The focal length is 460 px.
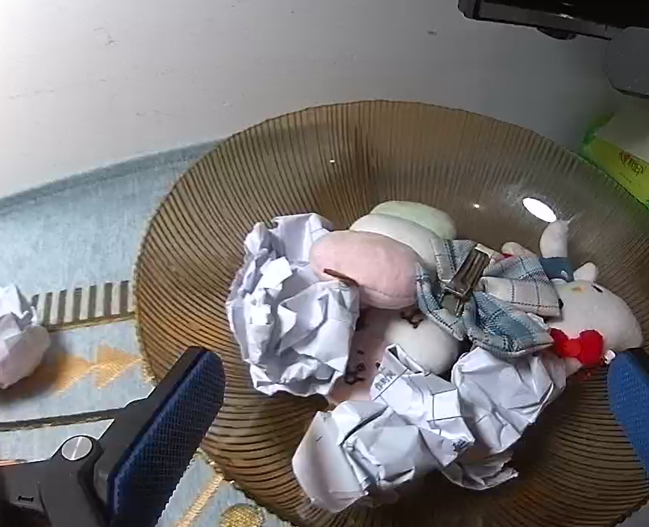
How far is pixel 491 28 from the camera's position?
30.1 cm

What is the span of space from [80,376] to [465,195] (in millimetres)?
260

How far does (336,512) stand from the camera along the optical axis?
0.465 feet

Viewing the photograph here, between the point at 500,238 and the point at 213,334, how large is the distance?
183 mm

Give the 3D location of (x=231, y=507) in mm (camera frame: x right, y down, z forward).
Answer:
(-45, 108, 182)

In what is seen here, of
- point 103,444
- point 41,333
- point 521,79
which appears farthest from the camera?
point 521,79

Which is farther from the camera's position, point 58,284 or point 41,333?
point 58,284

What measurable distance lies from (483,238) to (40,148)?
1.005 ft

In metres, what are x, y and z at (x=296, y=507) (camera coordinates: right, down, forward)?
(-0.013, 0.081, 0.138)

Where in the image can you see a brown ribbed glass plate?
(342, 144)

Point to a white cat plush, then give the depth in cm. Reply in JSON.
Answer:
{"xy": [597, 308], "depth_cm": 19.6}

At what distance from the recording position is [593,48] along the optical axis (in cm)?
33.3

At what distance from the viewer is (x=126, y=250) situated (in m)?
0.285

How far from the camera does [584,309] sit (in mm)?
197

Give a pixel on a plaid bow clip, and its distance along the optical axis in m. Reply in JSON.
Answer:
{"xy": [484, 302], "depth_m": 0.183}

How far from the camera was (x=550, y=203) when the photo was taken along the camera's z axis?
263 mm

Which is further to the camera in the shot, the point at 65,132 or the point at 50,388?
the point at 65,132

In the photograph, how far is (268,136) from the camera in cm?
26.2

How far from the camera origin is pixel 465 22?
0.961 ft

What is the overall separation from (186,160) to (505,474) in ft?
0.891
